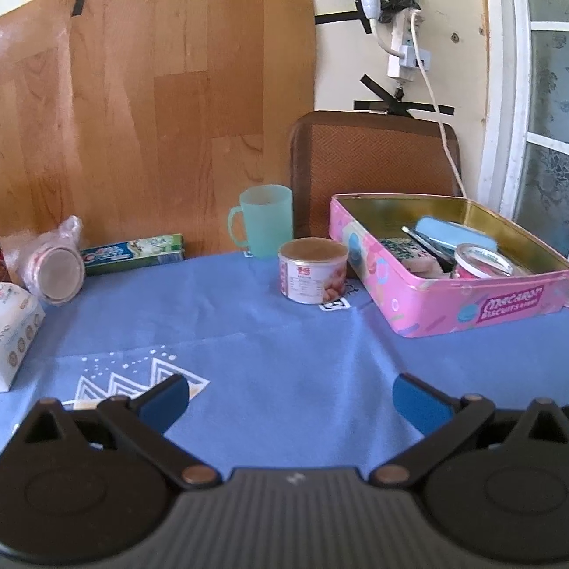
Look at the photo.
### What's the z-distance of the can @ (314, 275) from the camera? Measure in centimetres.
37.8 cm

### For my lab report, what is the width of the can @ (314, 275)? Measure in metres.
0.081 m

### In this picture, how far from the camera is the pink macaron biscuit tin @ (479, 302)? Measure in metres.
0.323 m

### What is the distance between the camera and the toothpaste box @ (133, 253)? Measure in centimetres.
48.8 cm

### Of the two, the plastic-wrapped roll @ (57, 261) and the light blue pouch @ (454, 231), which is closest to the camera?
the plastic-wrapped roll

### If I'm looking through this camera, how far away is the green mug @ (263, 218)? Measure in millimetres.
482 mm

